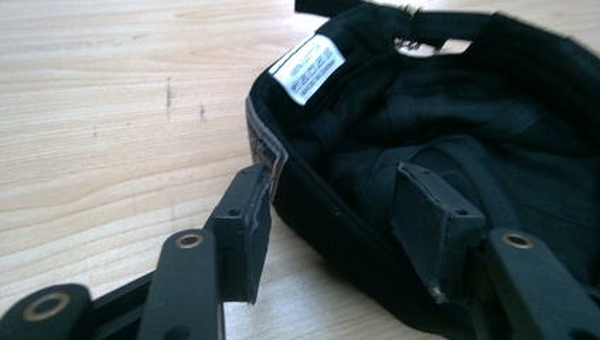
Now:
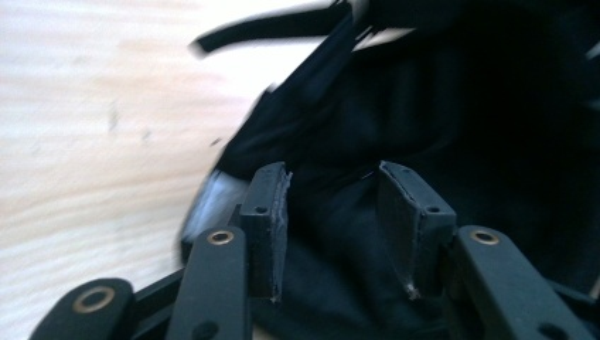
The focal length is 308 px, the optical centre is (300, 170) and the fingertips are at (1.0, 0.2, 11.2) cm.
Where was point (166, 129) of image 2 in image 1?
[223, 103]
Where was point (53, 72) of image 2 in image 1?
[112, 51]
